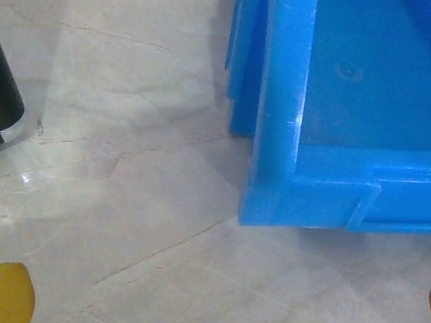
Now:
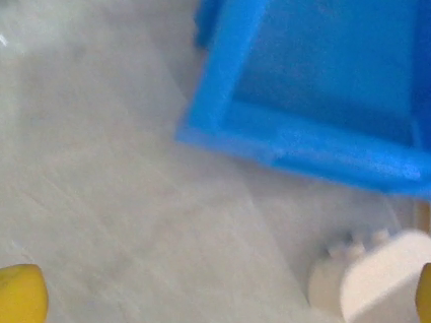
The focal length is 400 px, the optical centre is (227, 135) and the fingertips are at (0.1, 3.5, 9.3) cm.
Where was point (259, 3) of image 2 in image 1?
out of view
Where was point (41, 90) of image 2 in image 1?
[73, 213]
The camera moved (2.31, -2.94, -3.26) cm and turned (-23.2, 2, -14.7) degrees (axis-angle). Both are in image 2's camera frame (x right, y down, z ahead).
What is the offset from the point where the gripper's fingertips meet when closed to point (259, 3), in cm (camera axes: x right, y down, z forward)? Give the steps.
In image 1: out of view, so can't triangulate
Depth ~ 11.8 cm
Right of the camera = (x - centre x) * depth / focal length = (259 - 227) * 11.8 / 400 = 0.9 cm
Down from the camera = (y - centre y) * depth / focal length = (3 - 135) * 11.8 / 400 = -3.9 cm
From the fingertips = (right, down, depth) - fingertips = (0.9, -3.9, 11.8) - (0.1, 3.5, 9.3) = (0.8, -7.4, 2.5) cm
Is that point where the fingertips would close? no
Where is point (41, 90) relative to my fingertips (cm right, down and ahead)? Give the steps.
In image 1: (73, 213)
Lens distortion: small
Without the rotation = (73, 213) rotated by (23.2, -2, 14.7) degrees = (59, 5)
Parallax in y = 5 - 90 = -85 px
Pixels from centre = 5 - 135 = -130 px
Depth = (focal length * move down - pixels from centre * move ahead) / parallax = (400 * (-2.94) - (-130) * (-3.26)) / (-85) = (-1176 - 423.8) / (-85) = -1599.8 / (-85) = 18.8 cm
Right of the camera = (x - centre x) * depth / focal length = (41 - 227) * 18.8 / 400 = -8.7 cm
Down from the camera = (y - centre y) * depth / focal length = (90 - 135) * 18.8 / 400 = -2.1 cm
From the fingertips = (right, down, depth) - fingertips = (-8.7, -2.1, 18.8) - (0.1, 3.5, 9.3) = (-8.8, -5.6, 9.5) cm
Is that point where the fingertips would close? no
